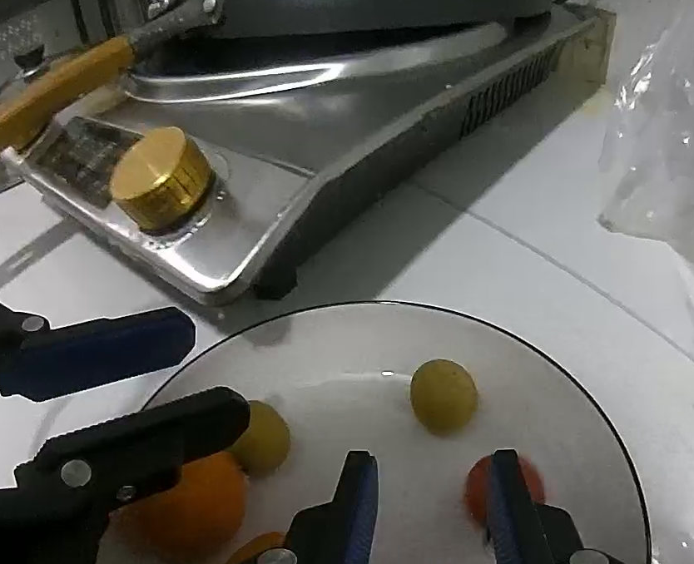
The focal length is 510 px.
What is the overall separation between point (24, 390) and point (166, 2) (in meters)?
0.315

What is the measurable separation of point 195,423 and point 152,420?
0.012 metres

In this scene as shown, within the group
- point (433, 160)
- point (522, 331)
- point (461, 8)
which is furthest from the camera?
point (433, 160)

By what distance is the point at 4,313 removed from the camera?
5.00 inches

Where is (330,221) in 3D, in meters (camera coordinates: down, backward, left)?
(-0.029, -0.243, 0.008)

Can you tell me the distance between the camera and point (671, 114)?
0.202m

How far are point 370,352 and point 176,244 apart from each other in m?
0.086

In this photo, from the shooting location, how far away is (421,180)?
1.046 feet

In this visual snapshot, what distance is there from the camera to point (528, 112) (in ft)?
1.256

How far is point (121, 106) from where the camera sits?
0.942ft

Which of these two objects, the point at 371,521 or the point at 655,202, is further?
the point at 655,202

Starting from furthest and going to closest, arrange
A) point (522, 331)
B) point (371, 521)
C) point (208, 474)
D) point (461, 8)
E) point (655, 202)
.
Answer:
point (461, 8), point (655, 202), point (522, 331), point (208, 474), point (371, 521)

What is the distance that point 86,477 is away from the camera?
0.297ft

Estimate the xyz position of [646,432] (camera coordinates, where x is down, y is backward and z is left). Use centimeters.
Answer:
(5.9, -17.2, -11.8)

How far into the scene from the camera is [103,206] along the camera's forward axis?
0.740 feet

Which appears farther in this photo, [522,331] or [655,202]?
[655,202]

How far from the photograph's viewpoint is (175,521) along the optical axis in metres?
0.136

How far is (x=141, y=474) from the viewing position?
0.330 ft

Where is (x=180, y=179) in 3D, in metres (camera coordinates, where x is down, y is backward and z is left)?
(-0.038, -0.181, 0.062)

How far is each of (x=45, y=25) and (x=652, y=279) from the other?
1.169m

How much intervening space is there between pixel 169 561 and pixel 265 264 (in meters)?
0.108

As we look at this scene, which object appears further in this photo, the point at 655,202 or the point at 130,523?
the point at 655,202

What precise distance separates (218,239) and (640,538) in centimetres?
17.1
